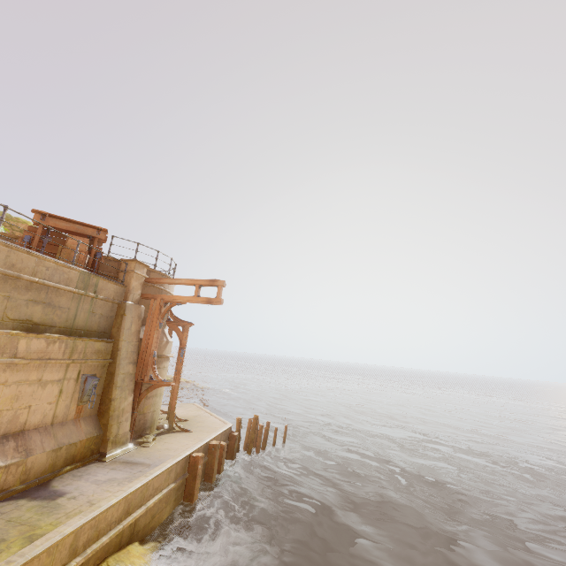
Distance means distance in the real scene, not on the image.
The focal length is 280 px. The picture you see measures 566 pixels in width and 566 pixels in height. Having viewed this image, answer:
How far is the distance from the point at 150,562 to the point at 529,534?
581 inches

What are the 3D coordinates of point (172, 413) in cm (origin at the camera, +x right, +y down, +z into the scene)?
(-517, 608, 1319)

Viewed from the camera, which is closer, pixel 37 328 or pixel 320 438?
pixel 37 328

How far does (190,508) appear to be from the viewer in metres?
10.1

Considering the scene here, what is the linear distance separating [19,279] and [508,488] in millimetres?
24936

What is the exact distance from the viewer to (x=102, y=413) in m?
9.77

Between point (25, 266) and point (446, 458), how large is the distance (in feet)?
87.7

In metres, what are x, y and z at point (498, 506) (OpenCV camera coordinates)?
(10.71, 11.10, 14.07)

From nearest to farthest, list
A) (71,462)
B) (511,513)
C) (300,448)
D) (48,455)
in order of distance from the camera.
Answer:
(48,455)
(71,462)
(511,513)
(300,448)

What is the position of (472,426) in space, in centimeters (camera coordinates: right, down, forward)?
(2292, 1736, 3419)

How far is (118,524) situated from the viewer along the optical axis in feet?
23.4

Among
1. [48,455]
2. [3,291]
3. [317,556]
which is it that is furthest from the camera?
[317,556]

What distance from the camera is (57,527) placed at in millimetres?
5836

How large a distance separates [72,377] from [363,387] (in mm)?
73440

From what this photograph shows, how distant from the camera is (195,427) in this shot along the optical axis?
14.0m

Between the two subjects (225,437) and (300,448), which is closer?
(225,437)

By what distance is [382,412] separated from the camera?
3819cm

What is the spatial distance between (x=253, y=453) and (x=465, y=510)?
35.4ft

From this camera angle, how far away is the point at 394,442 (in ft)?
78.4

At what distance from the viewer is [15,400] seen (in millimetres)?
7238

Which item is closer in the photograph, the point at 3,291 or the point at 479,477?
the point at 3,291

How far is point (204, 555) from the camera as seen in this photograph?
8.85 metres

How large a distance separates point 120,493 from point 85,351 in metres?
4.35
